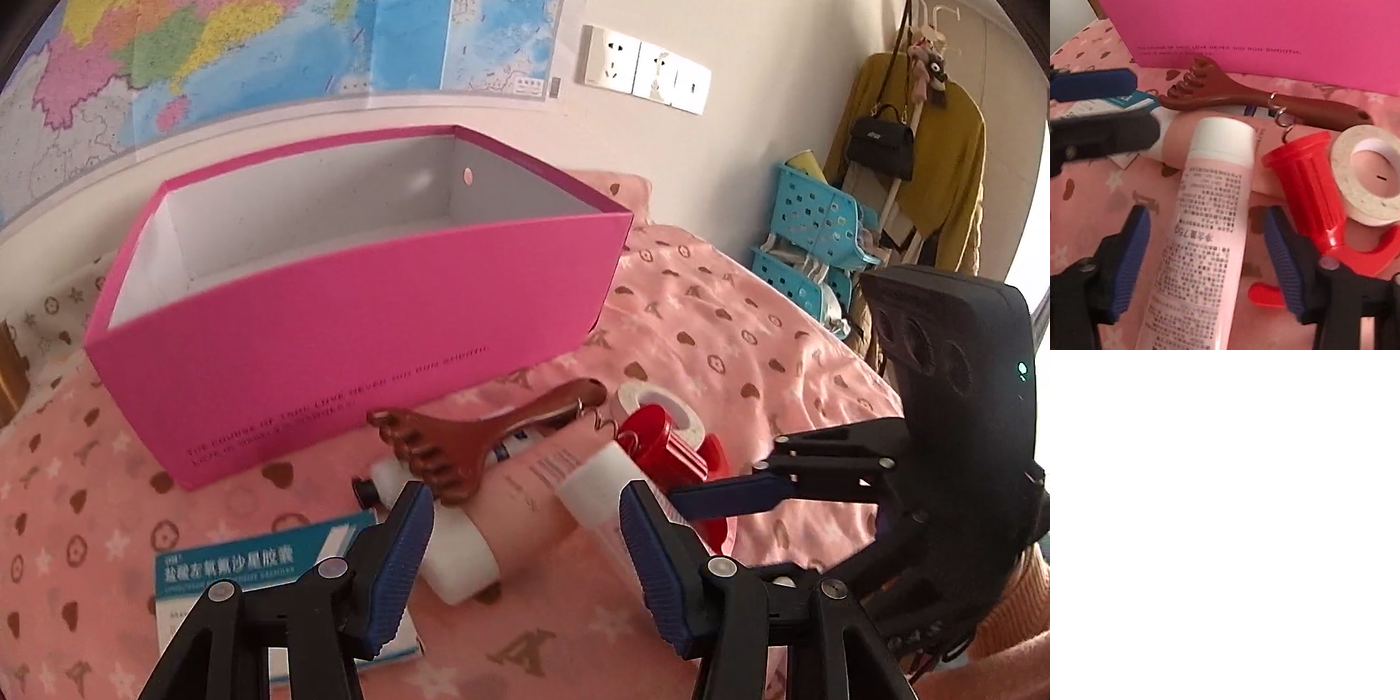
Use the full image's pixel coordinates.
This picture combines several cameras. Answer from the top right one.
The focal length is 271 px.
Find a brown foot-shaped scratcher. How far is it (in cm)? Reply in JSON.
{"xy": [1242, 97], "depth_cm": 17.7}
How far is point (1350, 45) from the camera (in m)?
0.159
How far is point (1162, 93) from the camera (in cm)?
25.4
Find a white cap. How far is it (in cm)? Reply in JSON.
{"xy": [1222, 140], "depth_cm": 13.8}
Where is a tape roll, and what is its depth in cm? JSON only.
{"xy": [1374, 172], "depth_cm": 13.3}
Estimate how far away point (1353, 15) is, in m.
0.139
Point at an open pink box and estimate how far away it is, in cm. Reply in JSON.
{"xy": [1282, 13], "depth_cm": 16.7}
